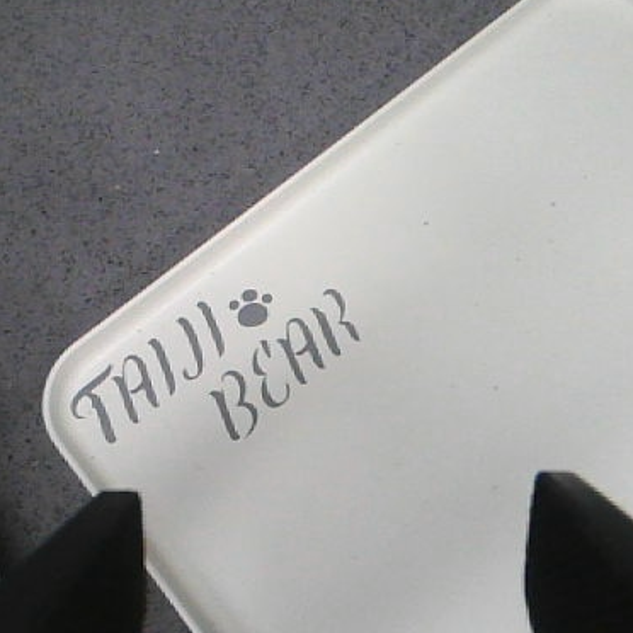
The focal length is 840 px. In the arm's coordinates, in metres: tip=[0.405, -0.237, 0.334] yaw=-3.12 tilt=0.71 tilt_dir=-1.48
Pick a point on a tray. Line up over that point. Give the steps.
Tray: at (567, 259)
Going straight down, the gripper lands at: (353, 584)
Error right in the picture ~ 0.104 m
Error up in the picture ~ 0.151 m
Picture right, in the arm's axes = (cos(yaw), sin(yaw)) = (cos(-3.12), sin(-3.12)) = (-1.000, -0.022)
Picture up, in the arm's axes = (-sin(yaw), cos(yaw)) = (0.022, -1.000)
Move = error right * picture right + error up * picture up = 0.104 * (-1.000, -0.022) + 0.151 * (0.022, -1.000) = (-0.101, -0.153) m
Goal = tip + move = (0.405, -0.237) + (-0.101, -0.153) = (0.304, -0.390) m
Length of the move = sqrt((-0.101)**2 + (-0.153)**2) = 0.183 m
Lined up to begin with (within 0.02 m)? 0.183 >= 0.02, so no
